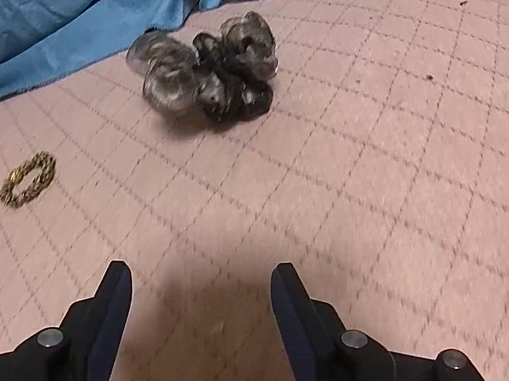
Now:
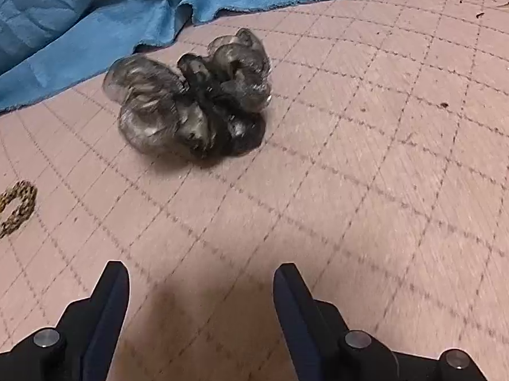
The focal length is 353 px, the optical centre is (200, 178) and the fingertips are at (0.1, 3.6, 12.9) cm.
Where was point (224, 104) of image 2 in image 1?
[238, 73]
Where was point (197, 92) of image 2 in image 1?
[215, 62]
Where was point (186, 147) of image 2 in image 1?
[203, 112]
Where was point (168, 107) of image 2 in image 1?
[189, 76]
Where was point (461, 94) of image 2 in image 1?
[444, 69]
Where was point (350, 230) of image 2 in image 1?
[350, 178]
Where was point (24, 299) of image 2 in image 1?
[47, 259]
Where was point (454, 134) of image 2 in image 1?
[438, 101]
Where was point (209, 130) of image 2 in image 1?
[226, 96]
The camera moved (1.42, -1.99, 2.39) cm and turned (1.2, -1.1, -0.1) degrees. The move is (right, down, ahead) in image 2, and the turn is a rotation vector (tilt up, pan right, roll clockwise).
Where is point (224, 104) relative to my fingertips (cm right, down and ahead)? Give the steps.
Same point in image 1: (238, 73)
Lens distortion: too large to triangulate
Estimated depth ≈ 18.0 cm
Right of the camera = (x − centre x) × depth ÷ focal length = (224 − 200) × 18.0 ÷ 353 = 1.2 cm
Down from the camera = (y − centre y) × depth ÷ focal length = (104 − 178) × 18.0 ÷ 353 = -3.8 cm
From the fingertips = (right, down, depth) − fingertips = (1.2, -3.8, 18.0) − (0.1, 3.6, 12.9) = (1.1, -7.4, 5.1) cm
Between the fingers? no
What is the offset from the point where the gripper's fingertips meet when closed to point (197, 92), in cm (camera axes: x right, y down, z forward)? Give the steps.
Same point in image 1: (215, 62)
Lens distortion: small
Without the rotation = (215, 62) rotated by (-1.2, 1.1, 0.1) degrees = (222, 70)
Parallax in x = 222 − 197 = 25 px
Pixels from centre = 222 − 200 = 22 px
Depth = (focal length × move right − pixels from centre × move ahead) ÷ parallax = (353 × 1.42 − 22 × 2.39) ÷ 25 = (501.26 − 52.58) ÷ 25 = 448.68 ÷ 25 = 17.9 cm
Right of the camera = (x − centre x) × depth ÷ focal length = (197 − 200) × 17.9 ÷ 353 = -0.2 cm
Down from the camera = (y − centre y) × depth ÷ focal length = (92 − 178) × 17.9 ÷ 353 = -4.4 cm
From the fingertips = (right, down, depth) − fingertips = (-0.2, -4.4, 17.9) − (0.1, 3.6, 12.9) = (-0.3, -8.0, 5.0) cm
Between the fingers? no
